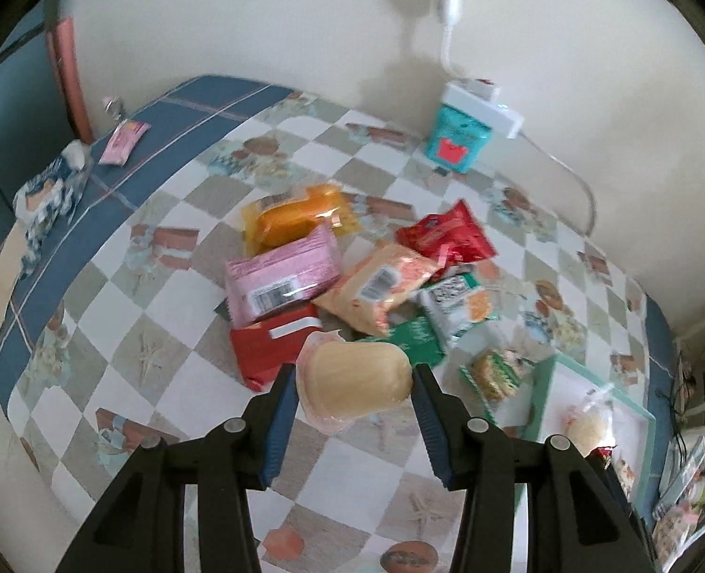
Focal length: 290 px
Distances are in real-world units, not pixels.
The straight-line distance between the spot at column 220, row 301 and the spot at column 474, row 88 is 396mm.
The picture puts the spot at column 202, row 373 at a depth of 203mm.
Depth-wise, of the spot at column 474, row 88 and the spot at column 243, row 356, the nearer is the spot at column 243, row 356.
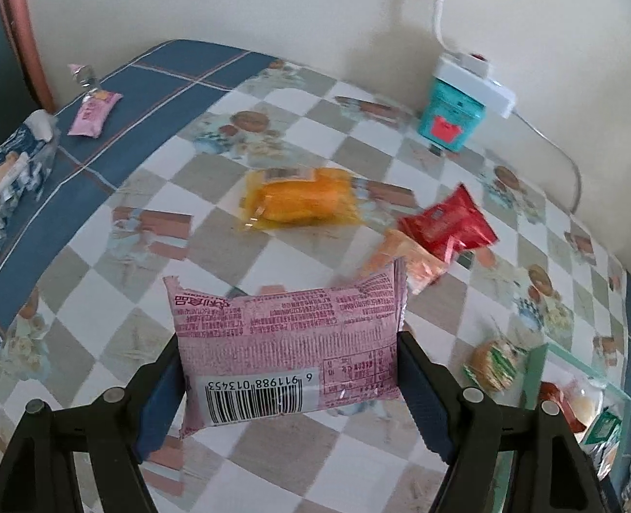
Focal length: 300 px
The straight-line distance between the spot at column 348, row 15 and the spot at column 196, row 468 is 569mm.
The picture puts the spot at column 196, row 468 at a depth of 167mm.
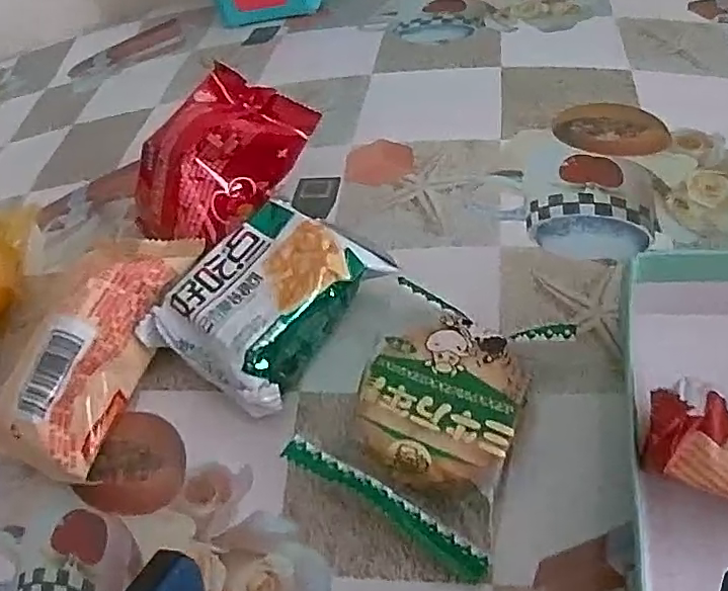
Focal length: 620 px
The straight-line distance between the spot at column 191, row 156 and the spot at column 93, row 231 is 92mm.
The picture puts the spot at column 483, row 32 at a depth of 322mm.
